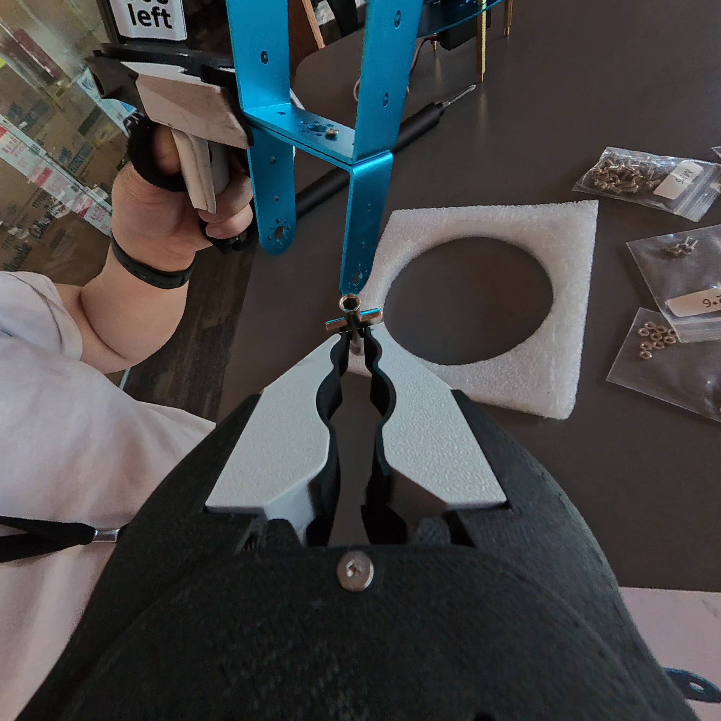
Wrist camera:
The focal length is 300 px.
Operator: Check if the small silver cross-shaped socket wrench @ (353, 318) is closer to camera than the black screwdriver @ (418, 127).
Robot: Yes.
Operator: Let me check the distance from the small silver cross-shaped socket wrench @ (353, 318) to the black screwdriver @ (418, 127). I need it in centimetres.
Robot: About 21.2 centimetres.
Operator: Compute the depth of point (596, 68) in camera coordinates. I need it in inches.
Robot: About 8.7 inches.
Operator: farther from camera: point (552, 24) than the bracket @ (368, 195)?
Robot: Yes.
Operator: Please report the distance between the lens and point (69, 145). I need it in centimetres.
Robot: About 206.5 centimetres.
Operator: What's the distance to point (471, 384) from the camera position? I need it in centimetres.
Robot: About 14.3 centimetres.
